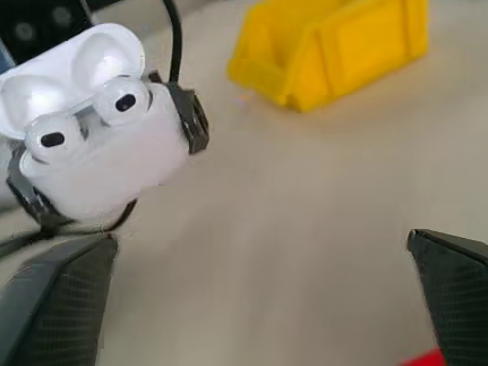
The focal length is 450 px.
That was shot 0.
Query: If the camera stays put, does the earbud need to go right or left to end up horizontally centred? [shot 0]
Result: right
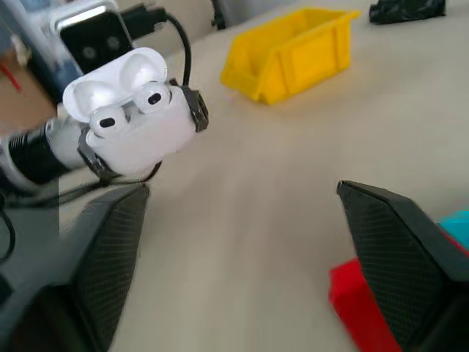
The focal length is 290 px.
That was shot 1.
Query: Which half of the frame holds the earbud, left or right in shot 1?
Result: left
